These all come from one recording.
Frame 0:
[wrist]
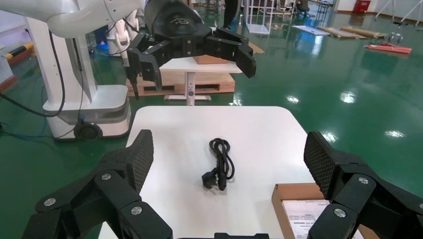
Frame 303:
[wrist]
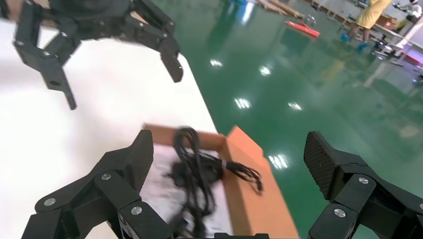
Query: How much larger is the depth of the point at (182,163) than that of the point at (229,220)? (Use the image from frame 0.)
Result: About 14.1 centimetres.
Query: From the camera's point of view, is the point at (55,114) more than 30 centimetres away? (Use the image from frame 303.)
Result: Yep.
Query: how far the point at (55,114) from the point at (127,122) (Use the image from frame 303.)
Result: They're about 12.6 centimetres apart.
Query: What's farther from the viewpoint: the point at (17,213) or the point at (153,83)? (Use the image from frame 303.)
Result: That would be the point at (153,83).
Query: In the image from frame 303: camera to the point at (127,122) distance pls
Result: 48.3 centimetres or so.
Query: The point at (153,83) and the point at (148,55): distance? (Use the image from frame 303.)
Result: Around 12.9 centimetres.
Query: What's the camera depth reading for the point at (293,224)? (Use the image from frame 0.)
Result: Close to 46.6 centimetres.
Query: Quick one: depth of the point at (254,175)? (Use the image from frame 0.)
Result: It's about 58.1 centimetres away.
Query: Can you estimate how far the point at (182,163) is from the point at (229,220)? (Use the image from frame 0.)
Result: They're about 19.9 centimetres apart.
